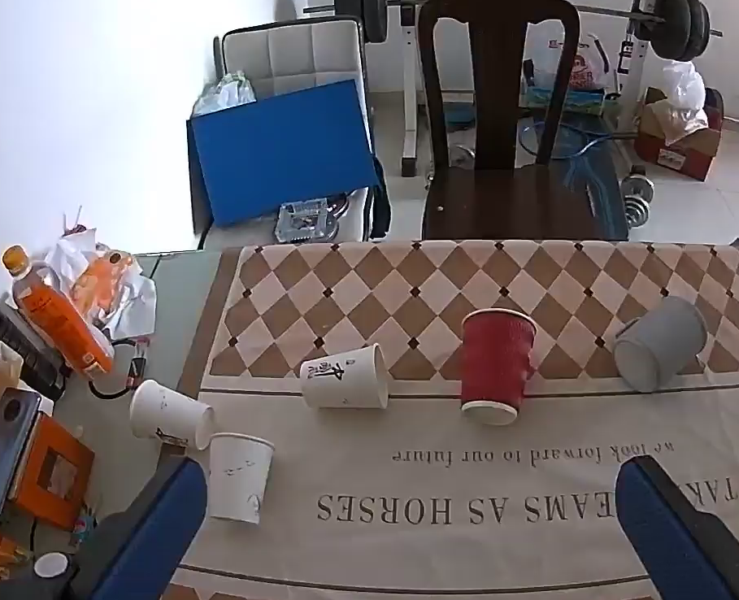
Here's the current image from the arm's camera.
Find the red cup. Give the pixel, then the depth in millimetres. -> (496, 366), 525 mm
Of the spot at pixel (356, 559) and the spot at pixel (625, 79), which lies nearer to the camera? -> The spot at pixel (356, 559) sits closer.
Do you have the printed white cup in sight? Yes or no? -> yes
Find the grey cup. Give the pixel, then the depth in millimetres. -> (661, 344), 499 mm
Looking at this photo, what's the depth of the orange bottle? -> About 556 mm.
